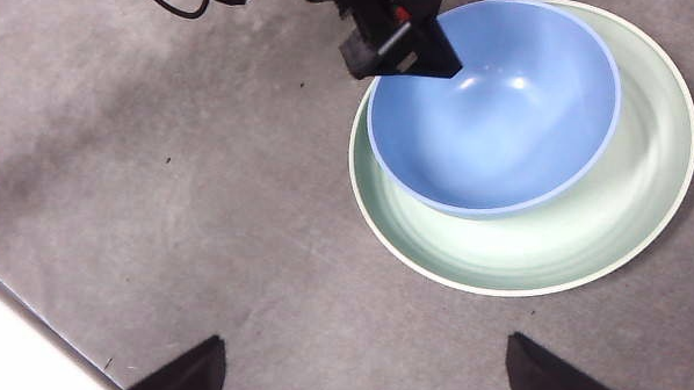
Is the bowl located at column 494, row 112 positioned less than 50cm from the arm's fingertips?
Yes
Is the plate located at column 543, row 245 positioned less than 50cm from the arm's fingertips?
Yes
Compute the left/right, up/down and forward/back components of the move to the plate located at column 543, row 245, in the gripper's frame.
Right by 10.6cm; down by 5.2cm; forward by 18.3cm
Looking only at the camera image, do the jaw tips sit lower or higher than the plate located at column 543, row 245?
Lower
